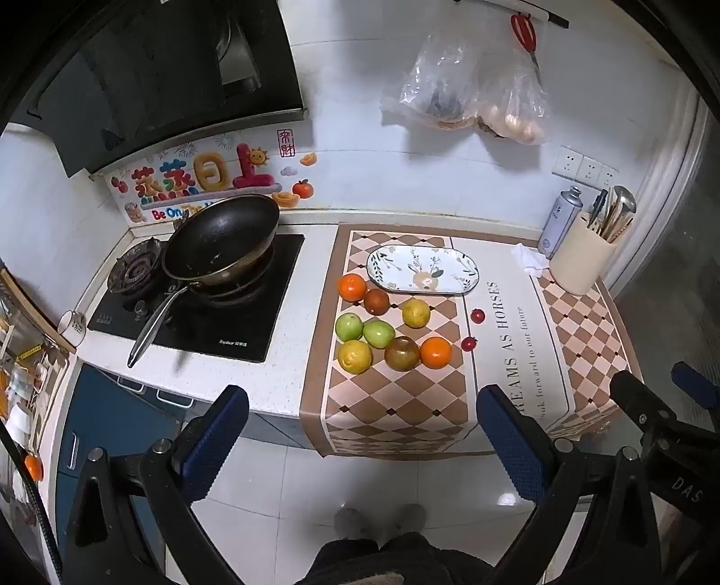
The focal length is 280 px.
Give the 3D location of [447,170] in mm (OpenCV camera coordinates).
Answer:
(225, -353, 637)

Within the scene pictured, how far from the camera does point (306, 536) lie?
0.842 meters

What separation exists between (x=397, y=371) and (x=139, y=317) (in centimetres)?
67.5

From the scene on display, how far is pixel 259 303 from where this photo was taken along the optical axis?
23.86 inches

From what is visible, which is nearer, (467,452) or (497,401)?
(497,401)

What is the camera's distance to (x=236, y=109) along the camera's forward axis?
17.63 inches

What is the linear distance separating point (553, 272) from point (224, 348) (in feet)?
2.866

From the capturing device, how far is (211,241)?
0.647m

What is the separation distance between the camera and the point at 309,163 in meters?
0.649

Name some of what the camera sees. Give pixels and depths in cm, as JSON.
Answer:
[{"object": "yellow fruit", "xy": [415, 313], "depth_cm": 53.6}, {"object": "oval plate", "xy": [423, 269], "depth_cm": 66.4}, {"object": "lemon-coloured fruit", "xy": [354, 356], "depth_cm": 48.2}, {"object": "frying pan", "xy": [221, 241], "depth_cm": 65.4}, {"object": "reddish-brown fruit", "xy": [376, 300], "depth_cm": 56.2}, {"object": "dark brownish fruit", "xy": [402, 353], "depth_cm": 48.0}]

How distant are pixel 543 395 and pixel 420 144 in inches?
25.23

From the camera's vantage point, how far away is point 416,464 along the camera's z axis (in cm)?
104.9

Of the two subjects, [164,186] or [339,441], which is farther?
[164,186]

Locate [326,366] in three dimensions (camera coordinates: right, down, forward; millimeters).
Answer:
(-68, 116, 518)

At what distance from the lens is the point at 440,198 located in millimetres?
708

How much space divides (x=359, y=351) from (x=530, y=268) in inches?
21.68

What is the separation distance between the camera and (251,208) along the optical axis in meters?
0.646

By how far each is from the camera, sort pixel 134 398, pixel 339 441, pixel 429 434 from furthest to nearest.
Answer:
pixel 134 398, pixel 339 441, pixel 429 434
